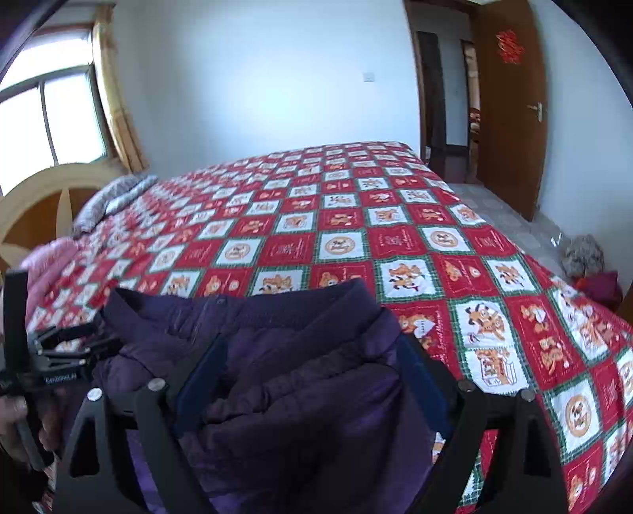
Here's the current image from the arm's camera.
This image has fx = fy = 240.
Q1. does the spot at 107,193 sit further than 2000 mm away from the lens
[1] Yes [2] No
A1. 2

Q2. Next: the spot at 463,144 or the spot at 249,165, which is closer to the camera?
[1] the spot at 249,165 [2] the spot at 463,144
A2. 1

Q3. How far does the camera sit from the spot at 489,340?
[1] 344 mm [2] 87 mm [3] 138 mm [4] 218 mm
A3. 4

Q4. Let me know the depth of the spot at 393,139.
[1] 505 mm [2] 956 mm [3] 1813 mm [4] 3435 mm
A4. 3

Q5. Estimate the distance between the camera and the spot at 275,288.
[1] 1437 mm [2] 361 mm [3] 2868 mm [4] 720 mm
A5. 2

